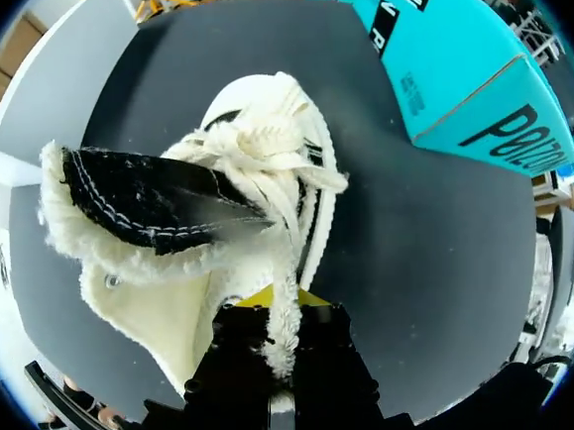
Determine whether the spot at pixel 413,196 is located at a distance greater than 0.1 m from the camera. yes
i need the depth for the spot at pixel 402,151
Measure in m. From the viewpoint of this photo, the spot at pixel 402,151 is 0.176 m away.
distance from camera to the spot at pixel 335,265? Measure in m. The scene depth at the spot at pixel 335,265 is 0.163 m.
Depth estimate for the spot at pixel 444,293, please. Measure in m. The scene depth at the spot at pixel 444,293 is 0.163 m.
